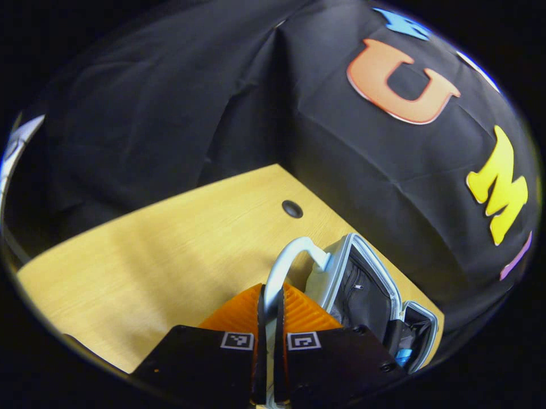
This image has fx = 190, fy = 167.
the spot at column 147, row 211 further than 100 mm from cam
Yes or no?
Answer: Yes.
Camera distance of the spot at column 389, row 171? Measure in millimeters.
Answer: Somewhere near 368 mm.
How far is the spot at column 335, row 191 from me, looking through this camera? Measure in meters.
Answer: The depth is 0.457 m.
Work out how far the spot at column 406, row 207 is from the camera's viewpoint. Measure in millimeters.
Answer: 375 mm.
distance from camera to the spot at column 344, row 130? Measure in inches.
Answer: It's about 15.0 in away.
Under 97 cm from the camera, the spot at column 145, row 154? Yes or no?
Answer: Yes.
